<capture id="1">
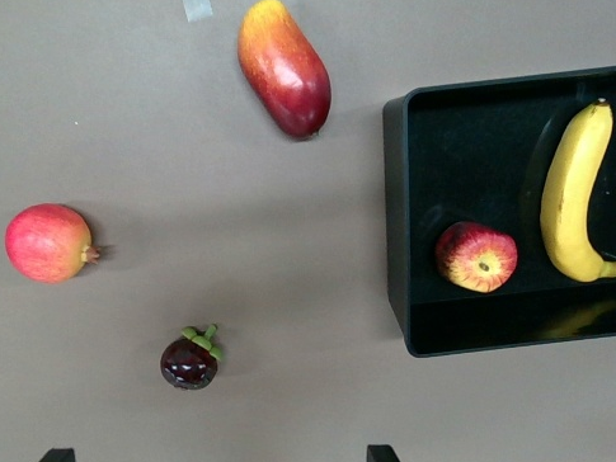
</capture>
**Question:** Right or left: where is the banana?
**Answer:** right

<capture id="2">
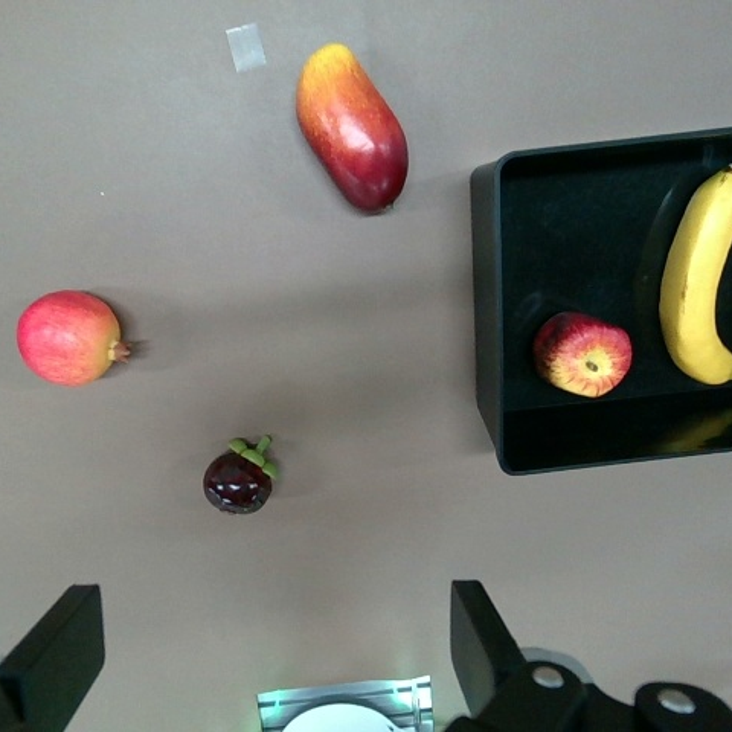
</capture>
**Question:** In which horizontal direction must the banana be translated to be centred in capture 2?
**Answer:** left

